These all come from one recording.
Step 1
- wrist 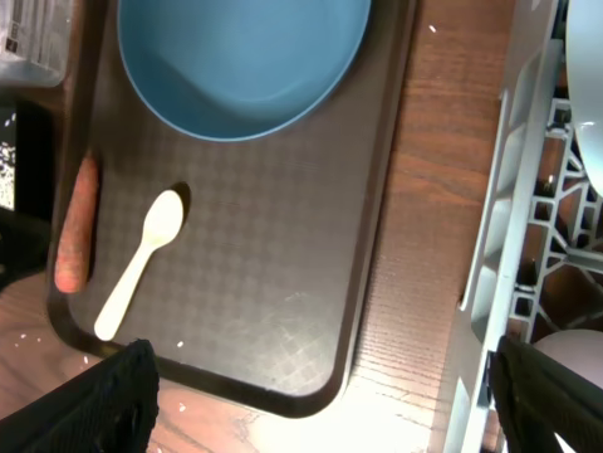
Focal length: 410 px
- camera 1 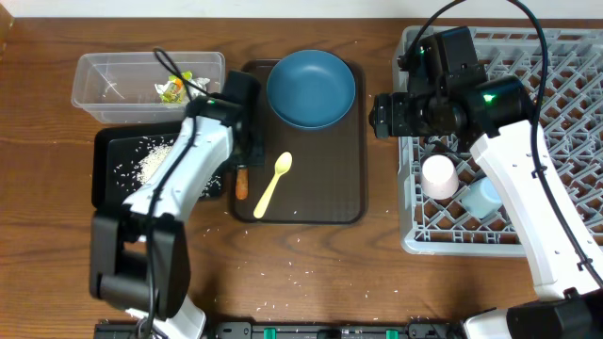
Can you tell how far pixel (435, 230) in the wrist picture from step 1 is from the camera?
30.7 centimetres
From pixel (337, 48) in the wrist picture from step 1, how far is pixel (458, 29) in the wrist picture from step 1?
9.1 centimetres
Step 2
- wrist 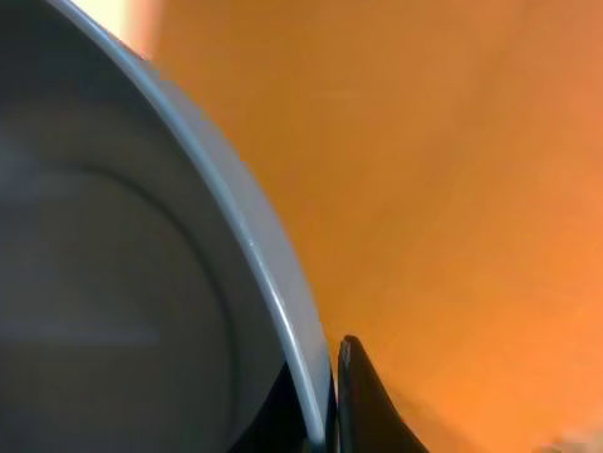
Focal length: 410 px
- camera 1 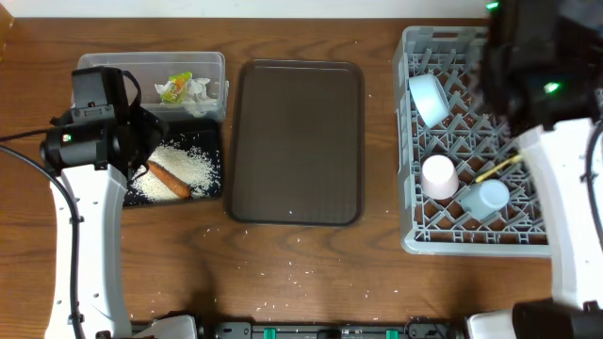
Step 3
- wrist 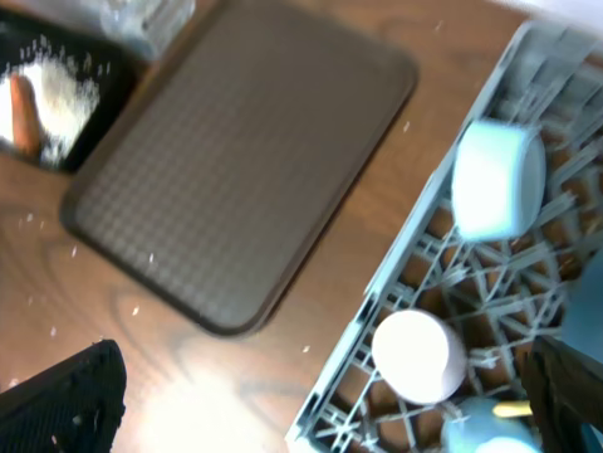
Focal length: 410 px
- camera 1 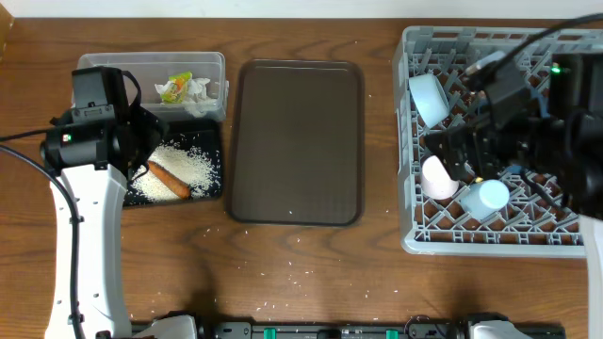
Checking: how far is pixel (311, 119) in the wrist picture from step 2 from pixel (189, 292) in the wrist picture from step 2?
40.2 centimetres
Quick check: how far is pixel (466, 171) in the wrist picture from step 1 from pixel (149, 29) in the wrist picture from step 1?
28.0 centimetres
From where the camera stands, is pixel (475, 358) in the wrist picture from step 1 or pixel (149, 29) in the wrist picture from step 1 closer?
pixel (475, 358) in the wrist picture from step 1
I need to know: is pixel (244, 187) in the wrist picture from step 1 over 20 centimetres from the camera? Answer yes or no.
yes
